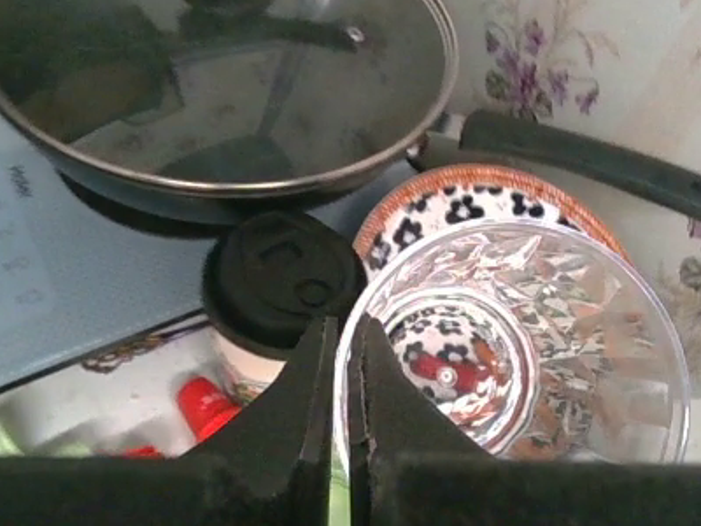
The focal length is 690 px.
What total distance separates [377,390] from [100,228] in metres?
0.381

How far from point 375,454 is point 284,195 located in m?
0.297

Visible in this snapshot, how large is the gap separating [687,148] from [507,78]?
0.546ft

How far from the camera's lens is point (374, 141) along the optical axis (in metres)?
0.437

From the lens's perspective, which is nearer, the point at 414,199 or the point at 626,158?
the point at 626,158

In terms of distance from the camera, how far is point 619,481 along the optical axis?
0.111 feet

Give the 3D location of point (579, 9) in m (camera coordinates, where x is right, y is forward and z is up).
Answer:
(0.159, 0.477, 0.177)

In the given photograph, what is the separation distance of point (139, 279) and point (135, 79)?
5.64 inches

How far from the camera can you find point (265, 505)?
0.140ft

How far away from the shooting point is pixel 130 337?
1.330ft

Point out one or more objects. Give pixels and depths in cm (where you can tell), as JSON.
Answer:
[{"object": "clear glass", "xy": [516, 341]}, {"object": "spotty plate", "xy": [454, 204], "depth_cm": 48.0}]

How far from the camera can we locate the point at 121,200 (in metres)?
0.388

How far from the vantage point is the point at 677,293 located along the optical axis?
48.4 cm

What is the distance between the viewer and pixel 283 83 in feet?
1.613

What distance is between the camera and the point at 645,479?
34mm

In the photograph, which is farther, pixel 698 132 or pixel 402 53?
pixel 402 53

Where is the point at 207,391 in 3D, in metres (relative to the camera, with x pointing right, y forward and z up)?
(-0.085, 0.412, -0.077)

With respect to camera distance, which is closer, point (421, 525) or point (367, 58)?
point (421, 525)
